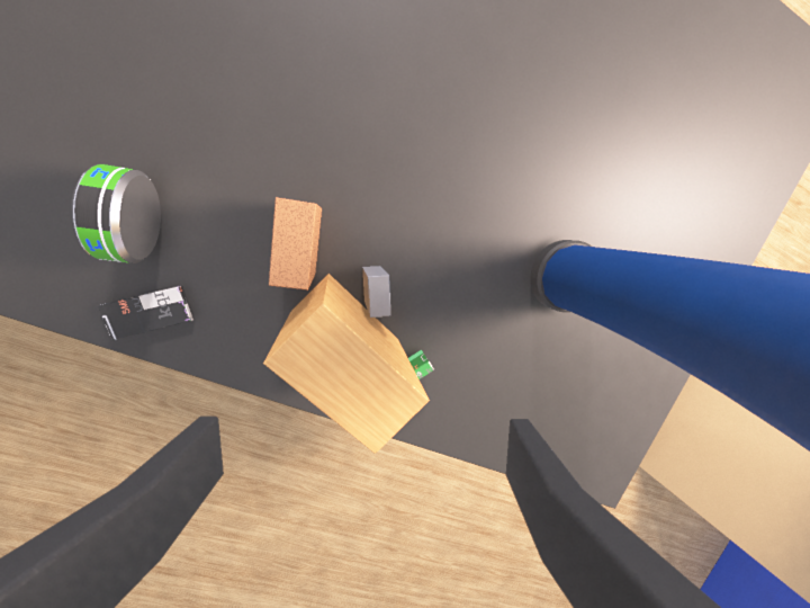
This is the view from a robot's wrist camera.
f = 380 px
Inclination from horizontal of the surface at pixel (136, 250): 90 degrees
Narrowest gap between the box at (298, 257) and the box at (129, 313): 11 cm
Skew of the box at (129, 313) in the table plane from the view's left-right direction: 12 degrees
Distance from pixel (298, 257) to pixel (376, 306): 9 cm
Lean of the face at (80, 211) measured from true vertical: 88 degrees
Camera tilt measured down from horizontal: 75 degrees
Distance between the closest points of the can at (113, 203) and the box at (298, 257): 13 cm
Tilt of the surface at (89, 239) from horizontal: 30 degrees
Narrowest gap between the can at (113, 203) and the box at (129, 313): 4 cm
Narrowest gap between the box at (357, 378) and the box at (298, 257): 1 cm
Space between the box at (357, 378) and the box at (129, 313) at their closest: 10 cm
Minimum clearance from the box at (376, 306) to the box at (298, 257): 5 cm
